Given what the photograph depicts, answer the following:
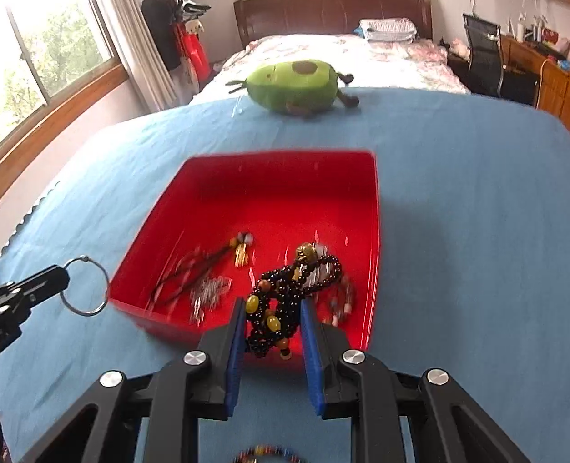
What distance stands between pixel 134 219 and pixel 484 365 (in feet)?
1.661

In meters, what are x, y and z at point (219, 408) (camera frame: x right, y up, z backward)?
(-0.017, -0.047, -0.062)

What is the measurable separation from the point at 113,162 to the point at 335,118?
0.528 metres

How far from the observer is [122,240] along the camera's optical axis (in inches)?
15.02

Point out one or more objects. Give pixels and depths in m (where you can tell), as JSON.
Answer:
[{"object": "dark bead necklace", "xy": [282, 300]}, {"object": "red tray", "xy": [228, 178], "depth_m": 0.381}, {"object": "metal ring", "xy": [85, 286]}]

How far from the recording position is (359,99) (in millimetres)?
495

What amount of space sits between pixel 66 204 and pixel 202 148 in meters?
0.369

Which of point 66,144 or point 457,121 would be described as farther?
point 66,144

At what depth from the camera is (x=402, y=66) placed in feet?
4.920

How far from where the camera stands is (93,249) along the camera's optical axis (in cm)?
38.5

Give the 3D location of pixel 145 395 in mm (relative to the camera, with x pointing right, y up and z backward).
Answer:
(-39, -46, -62)

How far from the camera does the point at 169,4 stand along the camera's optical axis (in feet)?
5.135

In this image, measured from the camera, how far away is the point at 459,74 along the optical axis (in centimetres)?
170.1

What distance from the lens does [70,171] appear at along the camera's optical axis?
635 mm

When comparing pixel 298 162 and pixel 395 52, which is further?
pixel 395 52

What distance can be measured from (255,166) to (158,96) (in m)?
1.911

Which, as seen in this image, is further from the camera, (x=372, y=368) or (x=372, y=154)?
(x=372, y=154)

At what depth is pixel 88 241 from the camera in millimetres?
400
